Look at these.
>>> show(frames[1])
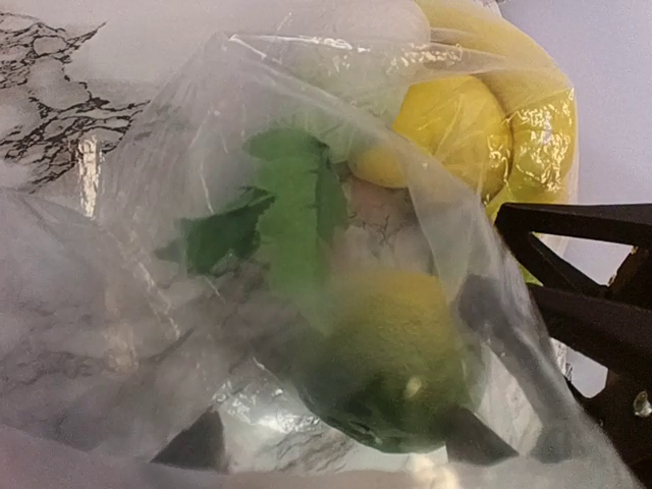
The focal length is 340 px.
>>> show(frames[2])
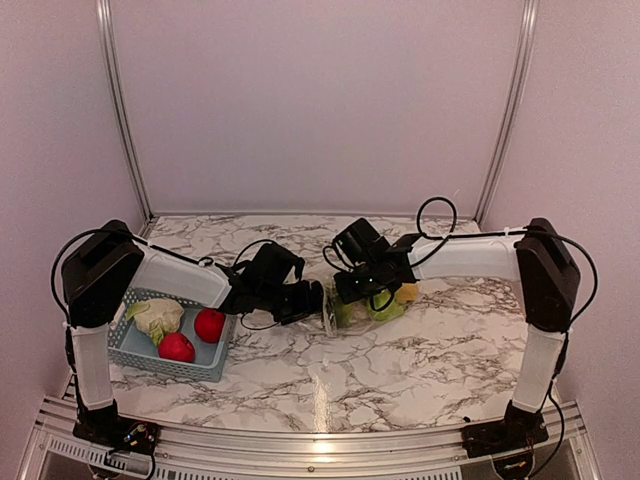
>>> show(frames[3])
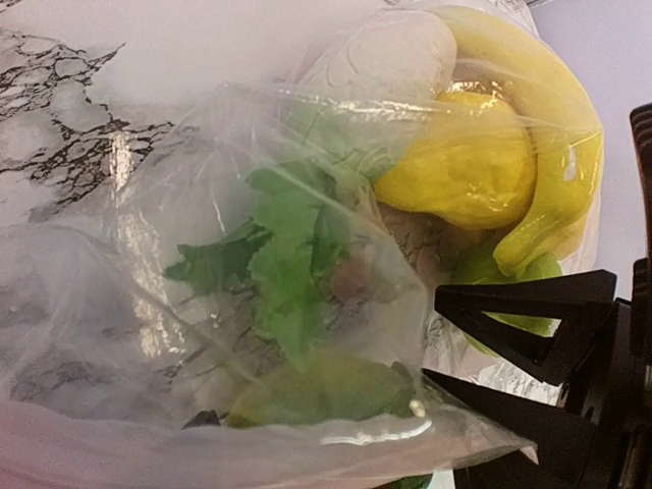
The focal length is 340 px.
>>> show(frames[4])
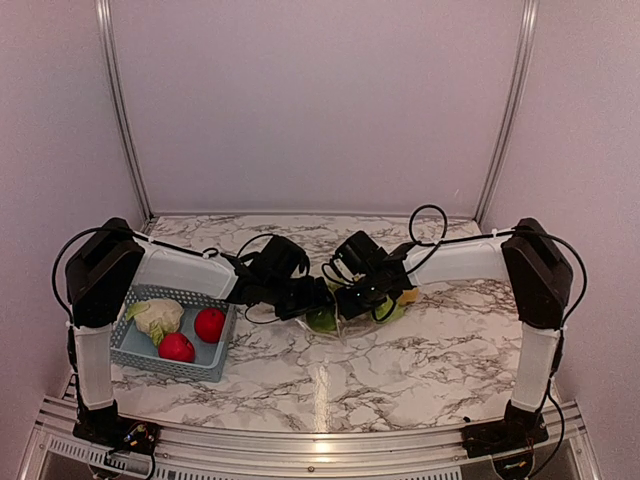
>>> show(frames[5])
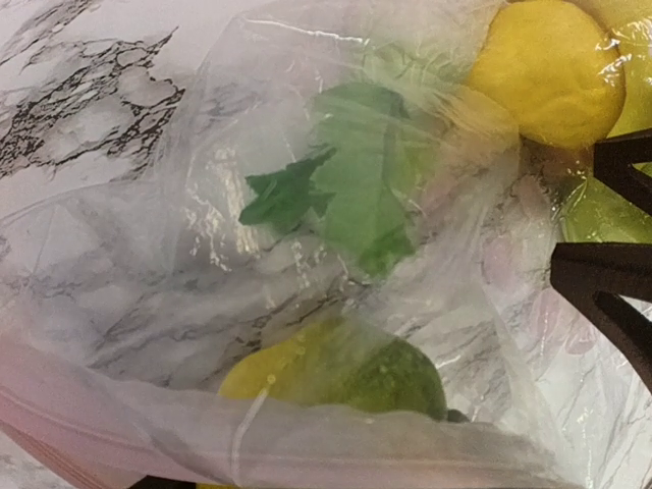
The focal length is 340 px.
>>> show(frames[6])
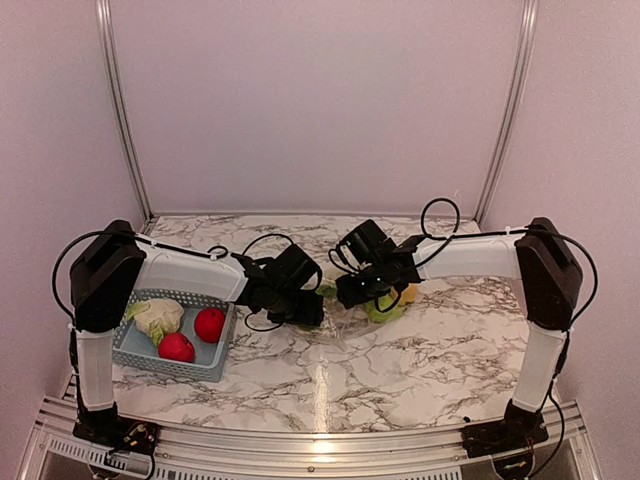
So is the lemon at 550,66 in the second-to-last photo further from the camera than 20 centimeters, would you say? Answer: no
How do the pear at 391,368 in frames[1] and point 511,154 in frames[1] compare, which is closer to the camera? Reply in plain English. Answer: Comparing the pear at 391,368 in frames[1] and point 511,154 in frames[1], the smaller distance from the camera belongs to the pear at 391,368 in frames[1].
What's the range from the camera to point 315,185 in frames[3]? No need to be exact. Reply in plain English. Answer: The picture puts point 315,185 in frames[3] at a depth of 11 centimeters.
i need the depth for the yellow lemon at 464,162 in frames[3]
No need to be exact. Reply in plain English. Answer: Along the camera's viewing axis, the yellow lemon at 464,162 in frames[3] is 14 centimeters out.
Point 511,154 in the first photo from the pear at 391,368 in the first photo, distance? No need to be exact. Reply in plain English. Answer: The estimated distance from the pear at 391,368 in the first photo to point 511,154 in the first photo is 11 centimeters.
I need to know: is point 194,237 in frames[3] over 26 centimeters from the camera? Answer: no
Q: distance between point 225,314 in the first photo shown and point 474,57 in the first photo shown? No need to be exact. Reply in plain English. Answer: Measured in 3D, the distance from point 225,314 in the first photo shown to point 474,57 in the first photo shown is 16 centimeters.
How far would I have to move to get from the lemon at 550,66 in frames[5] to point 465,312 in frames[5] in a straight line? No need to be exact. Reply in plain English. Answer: The lemon at 550,66 in frames[5] and point 465,312 in frames[5] sit about 11 centimeters from each other.
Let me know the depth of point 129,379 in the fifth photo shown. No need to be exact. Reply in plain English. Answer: Measured from the camera, point 129,379 in the fifth photo shown is 10 centimeters away.
